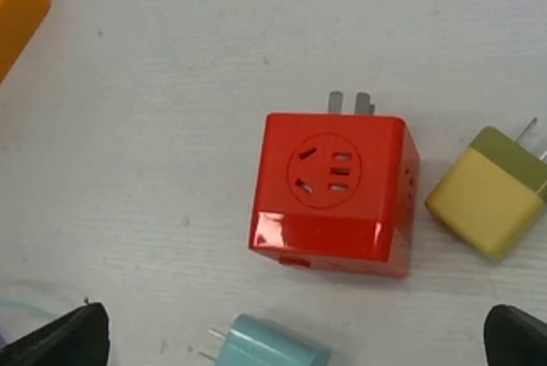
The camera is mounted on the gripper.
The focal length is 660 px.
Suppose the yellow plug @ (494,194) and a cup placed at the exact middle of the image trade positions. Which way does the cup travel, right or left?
Right.
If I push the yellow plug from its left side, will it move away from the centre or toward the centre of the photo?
Away from the centre.
